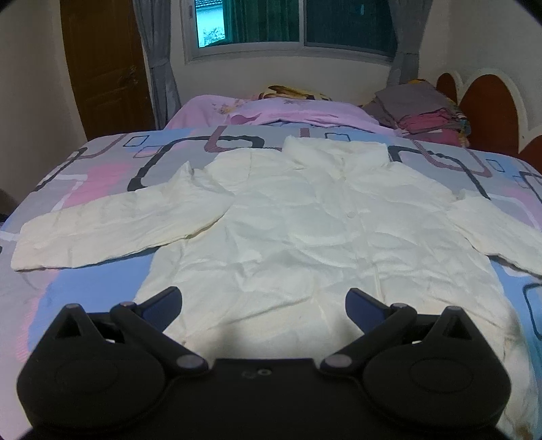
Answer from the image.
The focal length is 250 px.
For pixel (x=317, y=182) versus pixel (x=243, y=30), the deeper object is pixel (x=243, y=30).
Out of pixel (x=294, y=209) and pixel (x=425, y=305), closest to the camera is pixel (x=425, y=305).
In camera coordinates, pixel (x=339, y=201) has a depth of 392 mm.
The picture puts pixel (x=446, y=72) at a depth of 1256 mm.
From the lens, pixel (x=100, y=66) is about 1405 mm away.
The segment joining pixel (x=339, y=201) and pixel (x=446, y=72) has a length of 1908 mm.
